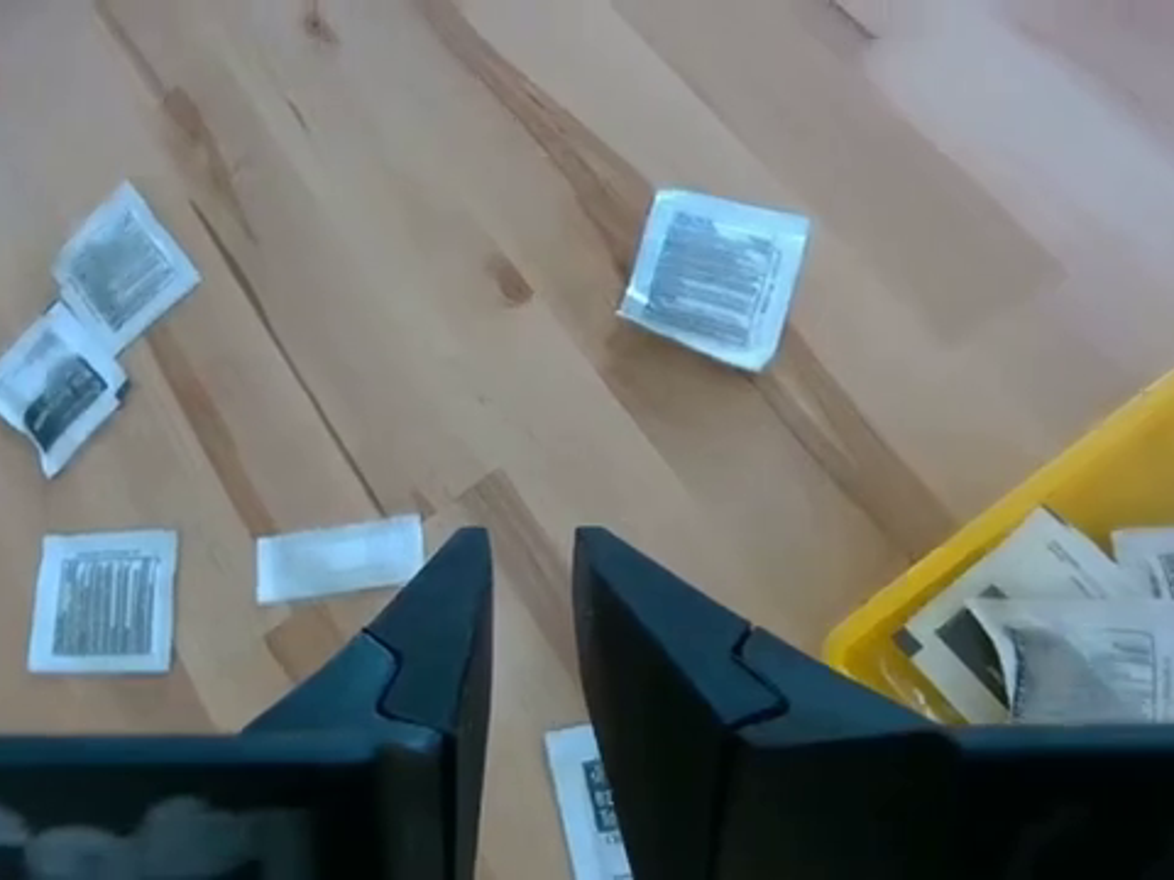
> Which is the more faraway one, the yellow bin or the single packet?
The single packet
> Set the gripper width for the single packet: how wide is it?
About 5.2 centimeters
